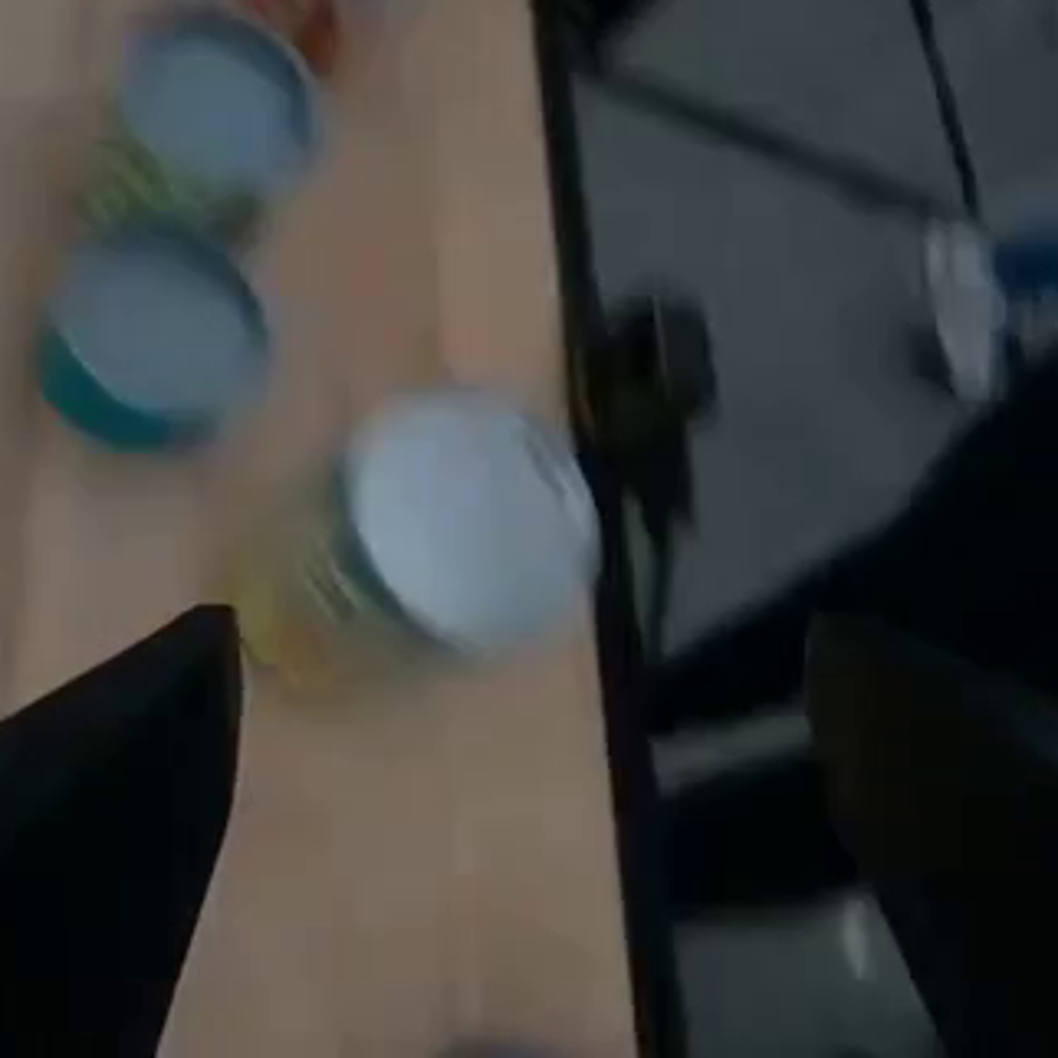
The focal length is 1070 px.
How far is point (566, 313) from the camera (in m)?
0.426
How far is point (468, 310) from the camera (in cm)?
40.5
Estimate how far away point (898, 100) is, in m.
2.211
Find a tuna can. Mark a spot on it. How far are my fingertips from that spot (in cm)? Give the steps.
Where the fingertips would meet: pixel (542, 662), depth: about 11.0 cm
Tuna can: pixel (432, 560), depth: about 24.6 cm
Forward = object depth - fingertip depth = 24.6 - 11.0 = 13.6 cm
Right of the fingertips: about -1.3 cm
Down from the fingertips: about 0.0 cm
Total distance = sqrt(forward^2 + right^2 + down^2) = sqrt(13.6^2 + (-1.3)^2 + 0.0^2) = 13.7 cm
